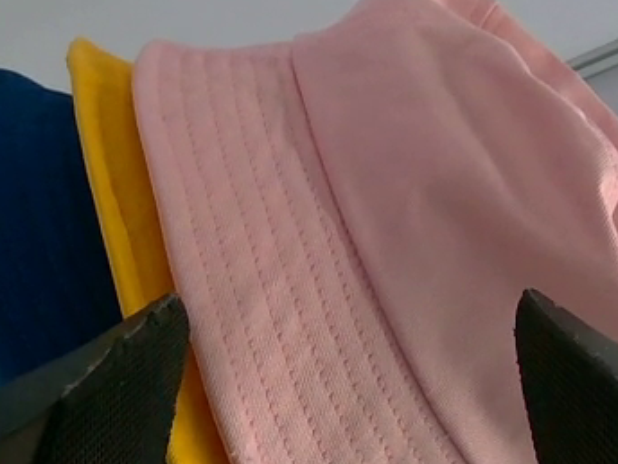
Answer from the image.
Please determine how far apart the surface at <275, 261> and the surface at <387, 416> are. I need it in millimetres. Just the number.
48
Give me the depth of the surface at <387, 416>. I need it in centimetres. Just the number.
17.8
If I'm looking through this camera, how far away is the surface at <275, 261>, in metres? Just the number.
0.177
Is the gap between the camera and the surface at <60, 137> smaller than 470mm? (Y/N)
Y
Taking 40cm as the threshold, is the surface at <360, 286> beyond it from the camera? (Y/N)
N
